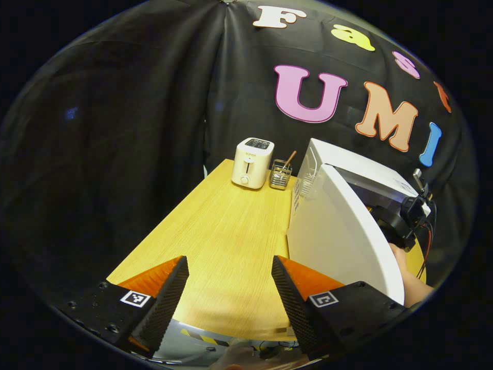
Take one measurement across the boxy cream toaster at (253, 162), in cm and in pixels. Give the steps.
True size ≈ 12.2 cm
Opposite edges: (234, 158), (268, 166)
Size in the image = √((268 − 234)² + (166 − 158)²) = 35 px
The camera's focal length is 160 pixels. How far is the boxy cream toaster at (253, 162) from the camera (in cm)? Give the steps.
Depth = focal length × true size / size in the image = 160 × 12.2 / 35 = 55.8 cm
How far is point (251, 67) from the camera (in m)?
0.561
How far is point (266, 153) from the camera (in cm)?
53.3
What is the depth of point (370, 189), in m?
0.274
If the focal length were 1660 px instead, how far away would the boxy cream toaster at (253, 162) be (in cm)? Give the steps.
Depth = focal length × true size / size in the image = 1660 × 12.2 / 35 = 578.6 cm
